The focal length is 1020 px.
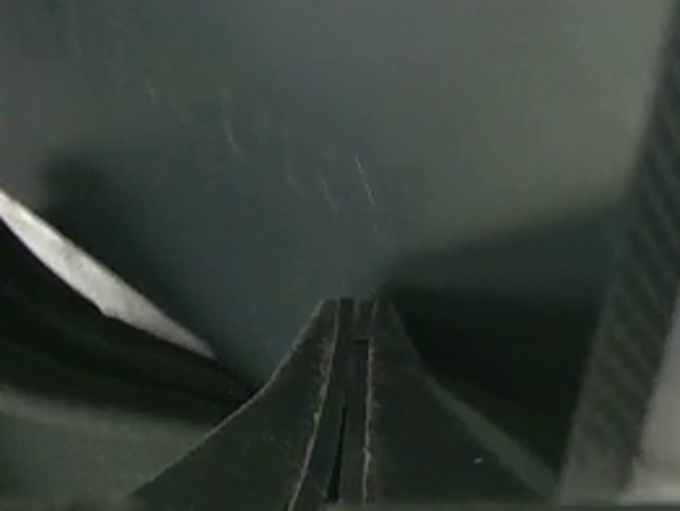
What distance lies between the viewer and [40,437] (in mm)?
184

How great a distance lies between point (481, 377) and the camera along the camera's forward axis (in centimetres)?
14.3

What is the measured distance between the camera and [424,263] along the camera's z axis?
0.14 m

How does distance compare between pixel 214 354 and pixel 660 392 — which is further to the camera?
pixel 214 354

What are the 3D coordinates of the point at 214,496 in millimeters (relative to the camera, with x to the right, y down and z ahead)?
(-10, 19, 82)

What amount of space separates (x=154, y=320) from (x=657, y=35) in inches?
6.57

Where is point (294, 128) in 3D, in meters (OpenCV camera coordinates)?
(-0.007, -0.019, 0.153)

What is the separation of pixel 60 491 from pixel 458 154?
3.99 inches

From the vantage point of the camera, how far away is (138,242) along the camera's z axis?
19.8 centimetres

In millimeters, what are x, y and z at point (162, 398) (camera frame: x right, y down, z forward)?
(-31, 25, 183)

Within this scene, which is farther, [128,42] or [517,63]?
[128,42]

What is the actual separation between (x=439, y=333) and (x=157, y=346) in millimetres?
75

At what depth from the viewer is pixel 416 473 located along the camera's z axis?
8.6cm

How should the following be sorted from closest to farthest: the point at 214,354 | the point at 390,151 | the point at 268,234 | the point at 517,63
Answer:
the point at 517,63, the point at 390,151, the point at 268,234, the point at 214,354

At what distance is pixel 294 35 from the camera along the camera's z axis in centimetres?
14.5

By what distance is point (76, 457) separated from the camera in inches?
7.23

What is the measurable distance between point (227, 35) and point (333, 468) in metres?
0.09

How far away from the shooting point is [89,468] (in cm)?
18.4

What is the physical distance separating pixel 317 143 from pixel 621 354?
52mm

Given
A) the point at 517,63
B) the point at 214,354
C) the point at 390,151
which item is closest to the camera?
the point at 517,63

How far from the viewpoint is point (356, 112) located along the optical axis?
141 millimetres

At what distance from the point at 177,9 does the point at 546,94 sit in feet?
0.23

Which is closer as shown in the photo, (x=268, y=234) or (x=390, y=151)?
(x=390, y=151)
